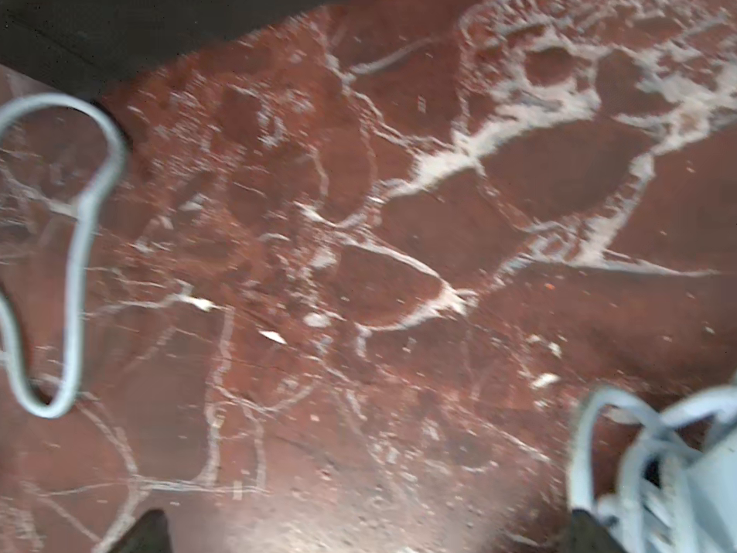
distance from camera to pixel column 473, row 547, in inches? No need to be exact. 10 inches
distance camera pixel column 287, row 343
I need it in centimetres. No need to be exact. 29 centimetres
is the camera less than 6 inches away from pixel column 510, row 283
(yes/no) No
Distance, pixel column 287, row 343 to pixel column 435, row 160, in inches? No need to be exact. 5 inches
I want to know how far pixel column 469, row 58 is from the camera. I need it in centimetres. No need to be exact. 27 centimetres
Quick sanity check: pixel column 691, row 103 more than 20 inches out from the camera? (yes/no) No
